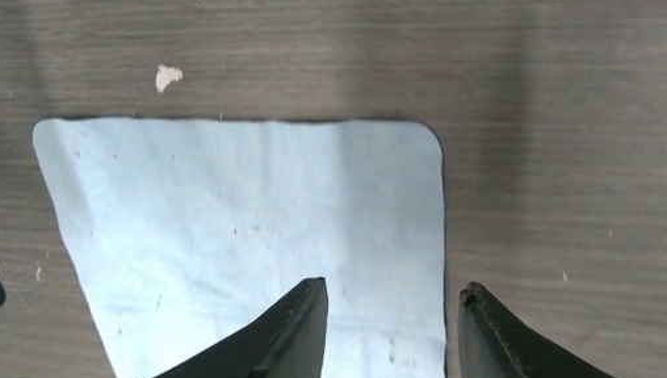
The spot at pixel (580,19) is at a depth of 13.4 centimeters.
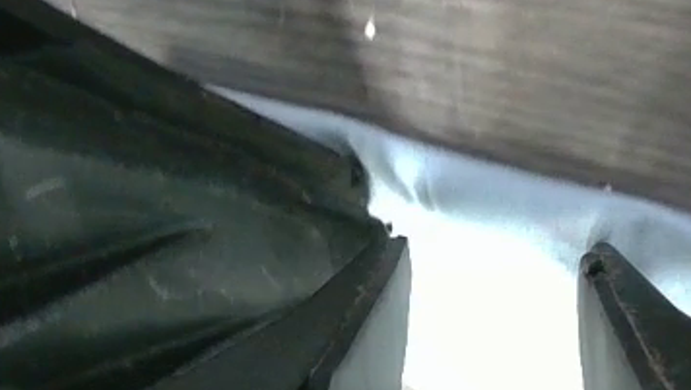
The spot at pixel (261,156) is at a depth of 14.9 centimeters.
